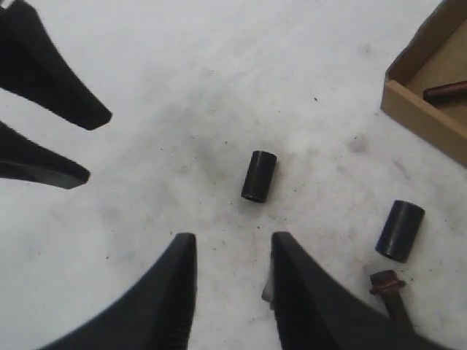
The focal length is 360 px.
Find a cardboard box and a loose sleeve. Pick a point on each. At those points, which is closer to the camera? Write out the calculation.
Cardboard box: at (424, 119), depth ≈ 21.6 cm
Loose sleeve: at (258, 176), depth ≈ 23.9 cm
Compare the depths: 21.6 < 23.9
Closer to the camera: cardboard box
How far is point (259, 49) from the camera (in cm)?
29.0
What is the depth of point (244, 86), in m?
0.282
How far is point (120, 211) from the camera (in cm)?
27.2
